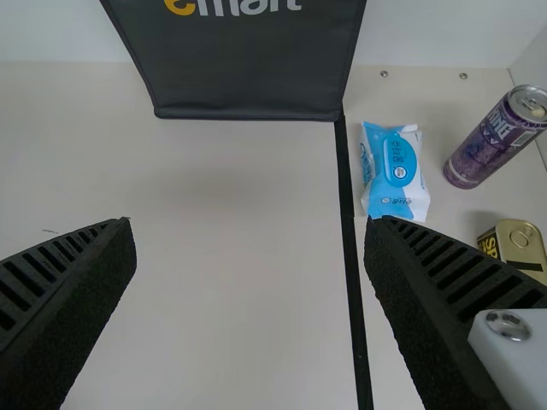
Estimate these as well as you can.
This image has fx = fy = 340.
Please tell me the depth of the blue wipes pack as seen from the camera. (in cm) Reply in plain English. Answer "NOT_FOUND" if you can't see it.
Roughly 43.9 centimeters from the viewpoint.

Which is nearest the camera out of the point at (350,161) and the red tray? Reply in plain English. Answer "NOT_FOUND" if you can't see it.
NOT_FOUND

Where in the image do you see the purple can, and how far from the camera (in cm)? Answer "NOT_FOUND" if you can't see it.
(498,137), 39.1 centimeters

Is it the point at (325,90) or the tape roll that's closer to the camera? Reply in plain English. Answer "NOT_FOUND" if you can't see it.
NOT_FOUND

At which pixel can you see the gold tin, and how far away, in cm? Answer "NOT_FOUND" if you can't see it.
(518,247), 41.0 centimeters

